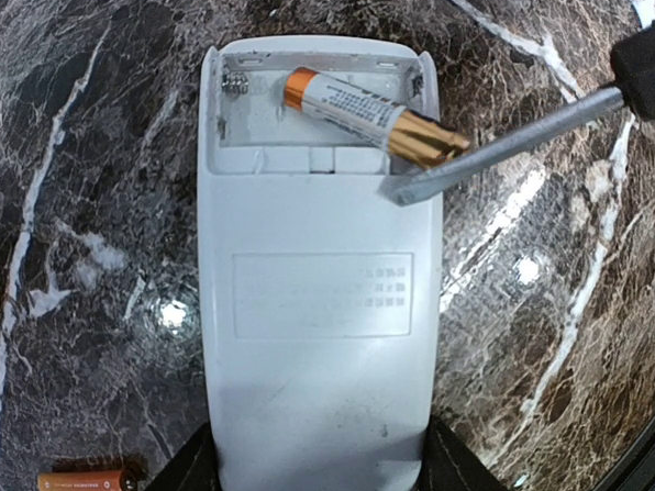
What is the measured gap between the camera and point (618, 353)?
10.0cm

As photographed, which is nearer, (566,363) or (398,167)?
(398,167)

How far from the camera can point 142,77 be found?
0.295ft

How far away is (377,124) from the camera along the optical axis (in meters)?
0.07

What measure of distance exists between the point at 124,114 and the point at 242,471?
9.9cm

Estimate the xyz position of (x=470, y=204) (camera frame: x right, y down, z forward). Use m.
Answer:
(0.038, -0.011, 0.095)

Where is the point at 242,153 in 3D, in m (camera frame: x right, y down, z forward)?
(-0.018, -0.019, 0.077)

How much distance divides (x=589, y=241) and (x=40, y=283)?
0.17 meters

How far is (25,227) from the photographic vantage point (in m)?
0.09

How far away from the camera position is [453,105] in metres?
0.09

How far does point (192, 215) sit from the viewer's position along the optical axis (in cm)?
9.3

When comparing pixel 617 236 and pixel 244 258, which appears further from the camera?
pixel 617 236

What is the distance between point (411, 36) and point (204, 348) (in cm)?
9.6

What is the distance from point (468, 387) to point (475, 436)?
0.74 inches

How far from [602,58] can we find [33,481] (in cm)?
26.5

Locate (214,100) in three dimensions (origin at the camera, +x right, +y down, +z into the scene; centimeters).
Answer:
(-2.5, -3.2, 7.6)

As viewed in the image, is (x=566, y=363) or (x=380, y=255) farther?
(x=566, y=363)

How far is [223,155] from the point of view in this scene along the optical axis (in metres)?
0.08

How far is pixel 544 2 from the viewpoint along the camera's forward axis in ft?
0.30

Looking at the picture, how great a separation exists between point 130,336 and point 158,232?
32 millimetres

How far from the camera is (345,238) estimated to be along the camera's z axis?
7.7cm
